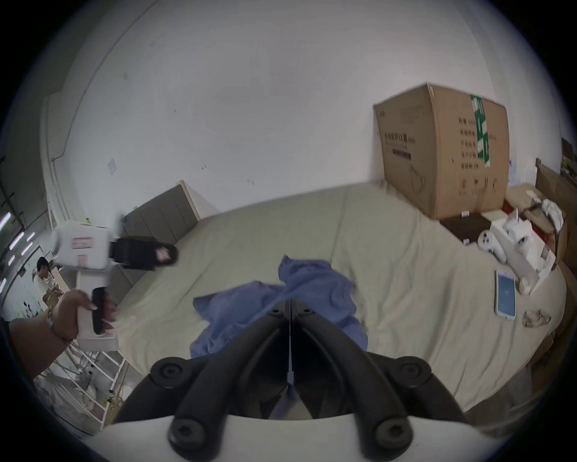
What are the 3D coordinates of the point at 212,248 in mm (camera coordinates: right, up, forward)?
(-376, -85, 791)

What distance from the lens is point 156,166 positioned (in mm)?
1180

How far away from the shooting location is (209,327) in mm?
378

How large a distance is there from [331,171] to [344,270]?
0.809m

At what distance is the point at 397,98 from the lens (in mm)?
501

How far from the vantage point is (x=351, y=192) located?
0.948 m

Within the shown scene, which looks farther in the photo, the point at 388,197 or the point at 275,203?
the point at 275,203

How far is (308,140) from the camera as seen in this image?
0.984 meters

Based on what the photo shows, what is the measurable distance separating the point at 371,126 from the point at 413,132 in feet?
1.489

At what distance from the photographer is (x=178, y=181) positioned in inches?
48.78

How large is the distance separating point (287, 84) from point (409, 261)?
112.5cm

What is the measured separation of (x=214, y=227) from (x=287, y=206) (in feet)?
1.648

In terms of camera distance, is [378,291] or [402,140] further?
[402,140]

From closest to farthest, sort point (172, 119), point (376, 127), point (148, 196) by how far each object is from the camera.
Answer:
1. point (376, 127)
2. point (172, 119)
3. point (148, 196)

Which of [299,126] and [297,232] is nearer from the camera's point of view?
[297,232]

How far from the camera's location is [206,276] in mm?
592

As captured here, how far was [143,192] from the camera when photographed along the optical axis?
4.382ft

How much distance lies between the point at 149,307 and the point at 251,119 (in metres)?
1.178

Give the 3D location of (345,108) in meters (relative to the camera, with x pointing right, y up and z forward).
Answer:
(0.351, 0.753, 0.838)

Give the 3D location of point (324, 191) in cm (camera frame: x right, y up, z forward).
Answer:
(23.3, 25.7, 107.0)

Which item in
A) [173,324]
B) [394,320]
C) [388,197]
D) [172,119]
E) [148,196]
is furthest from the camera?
[148,196]

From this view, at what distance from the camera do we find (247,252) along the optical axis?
66.8cm

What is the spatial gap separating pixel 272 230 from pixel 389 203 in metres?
0.569
